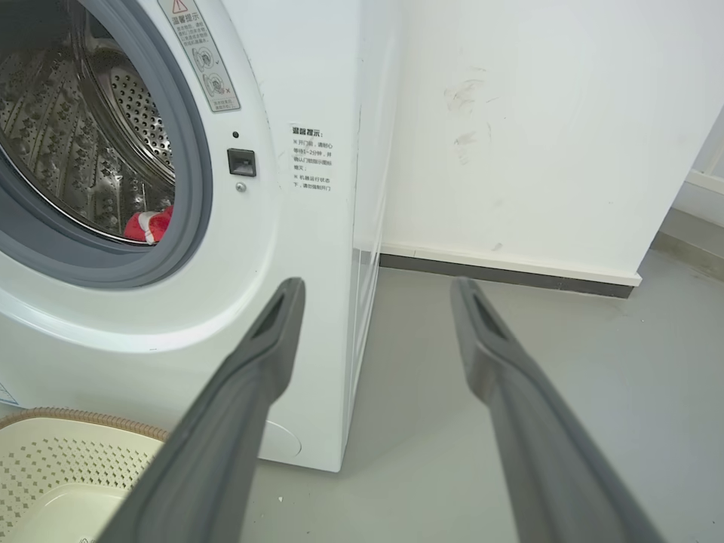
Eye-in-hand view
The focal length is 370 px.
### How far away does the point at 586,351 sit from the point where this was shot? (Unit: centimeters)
80.4 centimeters

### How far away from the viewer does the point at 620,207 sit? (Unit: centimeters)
83.1 centimeters

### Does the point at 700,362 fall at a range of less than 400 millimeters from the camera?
No

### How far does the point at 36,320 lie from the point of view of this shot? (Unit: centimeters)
46.6 centimeters

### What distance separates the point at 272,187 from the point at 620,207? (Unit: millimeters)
847 millimeters

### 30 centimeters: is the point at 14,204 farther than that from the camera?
Yes

